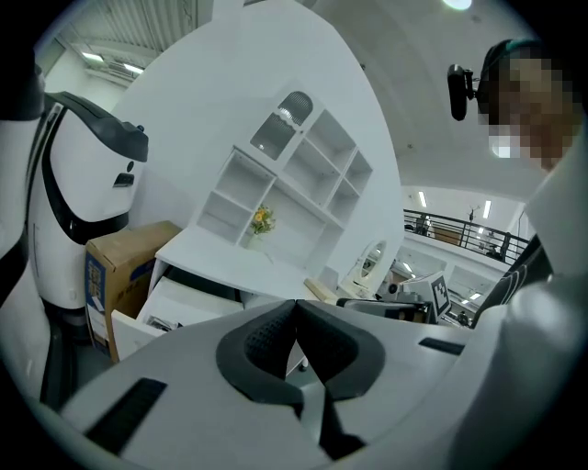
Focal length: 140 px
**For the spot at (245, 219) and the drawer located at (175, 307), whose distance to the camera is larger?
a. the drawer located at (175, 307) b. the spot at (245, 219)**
b

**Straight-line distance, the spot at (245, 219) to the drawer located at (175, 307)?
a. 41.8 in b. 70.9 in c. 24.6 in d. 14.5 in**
c

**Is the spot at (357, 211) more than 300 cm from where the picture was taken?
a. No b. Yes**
a

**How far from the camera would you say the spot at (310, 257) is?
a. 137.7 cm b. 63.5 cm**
a

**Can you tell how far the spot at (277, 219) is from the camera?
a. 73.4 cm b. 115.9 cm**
b

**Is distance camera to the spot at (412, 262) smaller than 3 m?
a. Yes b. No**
b

